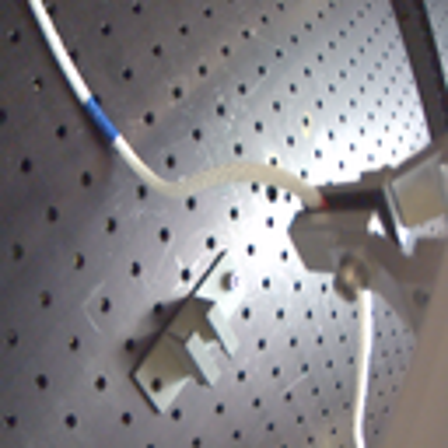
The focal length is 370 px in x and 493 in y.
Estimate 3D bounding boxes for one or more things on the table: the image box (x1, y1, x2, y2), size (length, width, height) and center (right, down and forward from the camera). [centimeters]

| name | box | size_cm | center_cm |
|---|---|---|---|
| gray metal bracket | [133, 252, 242, 413] | [8.8, 3.1, 2.8] | [-1.4, 5.3, 22.6] |

